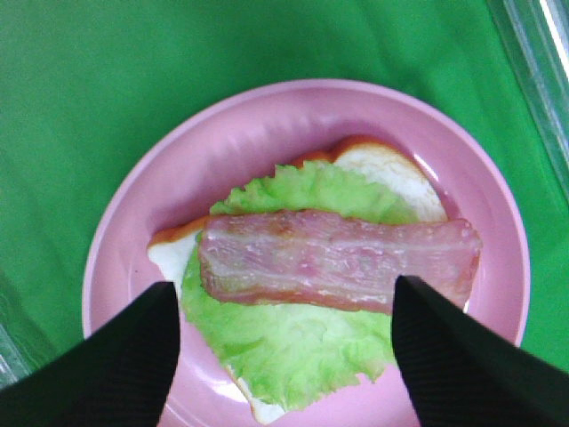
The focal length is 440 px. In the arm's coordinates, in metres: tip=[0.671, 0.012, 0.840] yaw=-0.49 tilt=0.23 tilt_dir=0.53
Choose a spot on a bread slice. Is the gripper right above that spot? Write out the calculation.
Bread slice: at (364, 155)
Spot straight below the gripper: (259, 237)
Error right in the picture ~ 0.049 m
Error up in the picture ~ 0.035 m
Picture right, in the arm's axes = (cos(yaw), sin(yaw)) = (cos(-0.49), sin(-0.49)) = (0.882, -0.471)
Picture up, in the arm's axes = (-sin(yaw), cos(yaw)) = (0.471, 0.882)
Move = error right * picture right + error up * picture up = 0.049 * (0.882, -0.471) + 0.035 * (0.471, 0.882) = (0.060, 0.008) m
New position = tip + move = (0.671, 0.012) + (0.060, 0.008) = (0.731, 0.020) m
Distance to move = sqrt(0.060**2 + 0.008**2) = 0.061 m
Lined up (within 0.02 m)? 0.061 >= 0.02, so no
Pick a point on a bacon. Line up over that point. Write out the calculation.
Bacon: at (307, 257)
Spot straight below the gripper: (259, 237)
Error right in the picture ~ 0.021 m
Error up in the picture ~ -0.010 m
Picture right, in the arm's axes = (cos(yaw), sin(yaw)) = (cos(-0.49), sin(-0.49)) = (0.882, -0.471)
Picture up, in the arm's axes = (-sin(yaw), cos(yaw)) = (0.471, 0.882)
Move = error right * picture right + error up * picture up = 0.021 * (0.882, -0.471) + (-0.010) * (0.471, 0.882) = (0.014, -0.019) m
New position = tip + move = (0.671, 0.012) + (0.014, -0.019) = (0.685, -0.007) m
Distance to move = sqrt(0.014**2 + (-0.019)**2) = 0.024 m
Lined up before the move (within 0.02 m)? 0.024 >= 0.02, so no
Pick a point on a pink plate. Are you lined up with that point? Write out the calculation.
Pink plate: at (232, 142)
Spot straight below the gripper: (259, 237)
Error right in the picture ~ -0.011 m
Error up in the picture ~ 0.040 m
Picture right, in the arm's axes = (cos(yaw), sin(yaw)) = (cos(-0.49), sin(-0.49)) = (0.882, -0.471)
Picture up, in the arm's axes = (-sin(yaw), cos(yaw)) = (0.471, 0.882)
Move = error right * picture right + error up * picture up = -0.011 * (0.882, -0.471) + 0.040 * (0.471, 0.882) = (0.009, 0.040) m
New position = tip + move = (0.671, 0.012) + (0.009, 0.040) = (0.680, 0.052) m
Distance to move = sqrt(0.009**2 + 0.040**2) = 0.041 m
Lined up (within 0.02 m)? 0.041 >= 0.02, so no
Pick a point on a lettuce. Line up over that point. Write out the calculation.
Lettuce: at (295, 351)
Spot straight below the gripper: (259, 237)
Error right in the picture ~ 0.018 m
Error up in the picture ~ -0.059 m
Picture right, in the arm's axes = (cos(yaw), sin(yaw)) = (cos(-0.49), sin(-0.49)) = (0.882, -0.471)
Picture up, in the arm's axes = (-sin(yaw), cos(yaw)) = (0.471, 0.882)
Move = error right * picture right + error up * picture up = 0.018 * (0.882, -0.471) + (-0.059) * (0.471, 0.882) = (-0.012, -0.061) m
New position = tip + move = (0.671, 0.012) + (-0.012, -0.061) = (0.659, -0.049) m
Distance to move = sqrt((-0.012)**2 + (-0.061)**2) = 0.062 m
Lined up before the move (within 0.02 m)? 0.062 >= 0.02, so no
